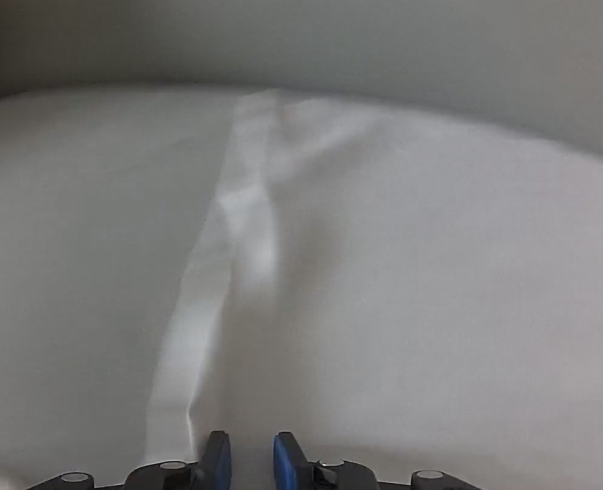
farther item, pixel column 238, row 227 vs pixel column 108, row 478: Pixel column 238, row 227
lens-to-pixel column 39, row 186 distance: 25.5 cm
farther target (pixel column 428, row 375, pixel column 349, row 169): Pixel column 349, row 169
pixel column 190, row 249 distance from viewpoint: 21.3 cm
distance between pixel column 428, row 375 and pixel column 3, row 197: 26.8 cm
